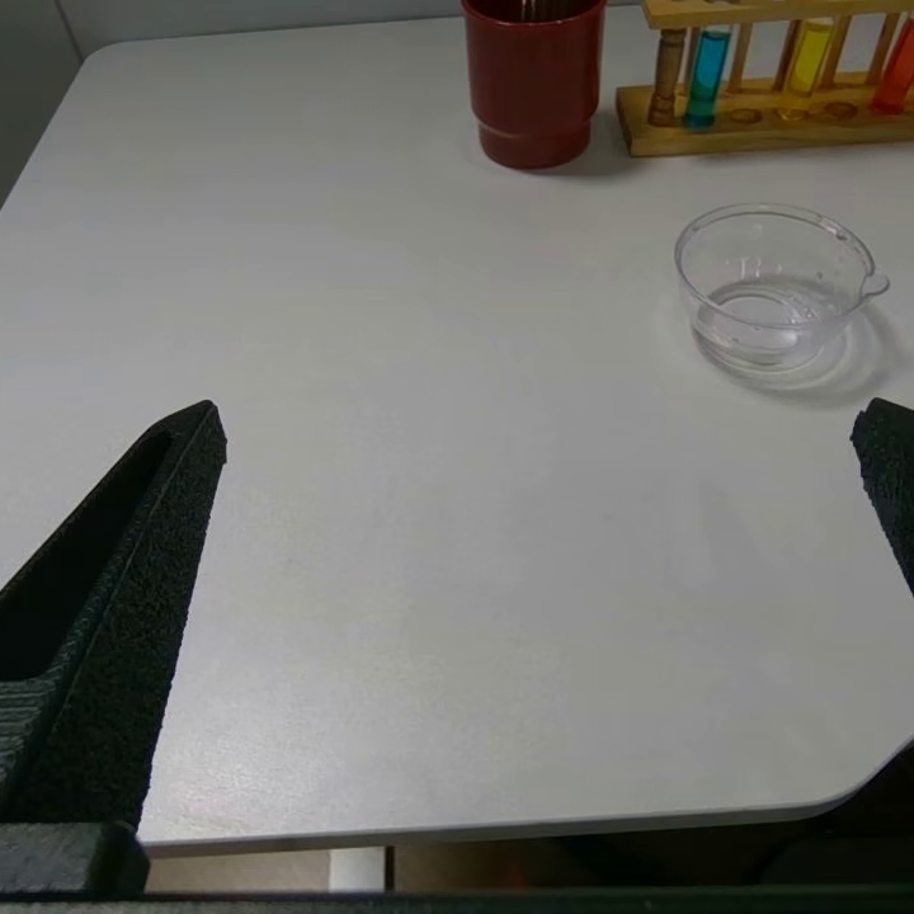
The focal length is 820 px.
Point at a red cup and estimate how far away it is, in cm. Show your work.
Pixel: (531, 59)
Edge pixels: (470, 84), (598, 84)
Apparent size = 598 - 470 = 128 px
True size ≈ 7.4 cm
Depth = focal length × true size / apparent size = 820 × 7.4 / 128 = 47.4 cm
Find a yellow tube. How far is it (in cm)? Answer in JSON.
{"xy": [813, 67], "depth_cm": 48.3}
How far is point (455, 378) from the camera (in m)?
0.39
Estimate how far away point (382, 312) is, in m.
0.42
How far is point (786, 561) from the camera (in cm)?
31.6
